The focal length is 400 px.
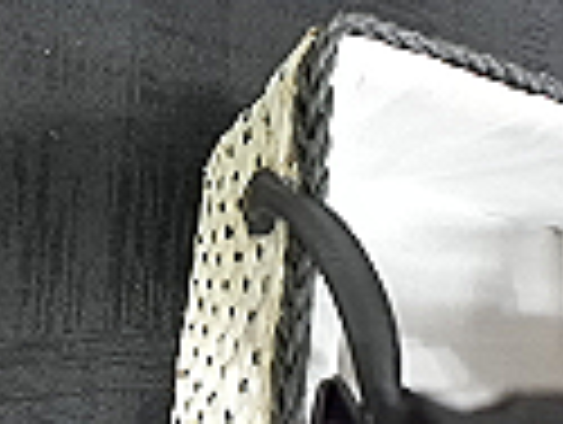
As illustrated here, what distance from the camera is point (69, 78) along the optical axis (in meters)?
0.343

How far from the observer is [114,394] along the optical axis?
1.148 feet

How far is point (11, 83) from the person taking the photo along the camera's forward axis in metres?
0.324

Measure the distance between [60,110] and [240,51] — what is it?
178 mm

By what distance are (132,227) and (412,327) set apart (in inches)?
10.42

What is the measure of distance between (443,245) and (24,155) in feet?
1.215

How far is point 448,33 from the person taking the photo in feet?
1.740

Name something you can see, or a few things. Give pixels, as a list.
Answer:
- basket (448, 191)
- dark curved handle (340, 263)

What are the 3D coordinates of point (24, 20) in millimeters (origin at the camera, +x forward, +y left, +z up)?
(330, 209, 156)

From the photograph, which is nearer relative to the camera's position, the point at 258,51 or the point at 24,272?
the point at 24,272

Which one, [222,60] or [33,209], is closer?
[33,209]

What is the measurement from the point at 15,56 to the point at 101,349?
25.3 centimetres

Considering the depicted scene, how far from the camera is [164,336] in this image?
369 millimetres

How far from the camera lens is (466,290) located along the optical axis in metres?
0.377

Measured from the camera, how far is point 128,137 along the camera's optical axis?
1.184 ft

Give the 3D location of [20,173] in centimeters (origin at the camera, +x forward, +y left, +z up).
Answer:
(32.5, 21.1, 3.1)

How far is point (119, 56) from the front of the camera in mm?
360
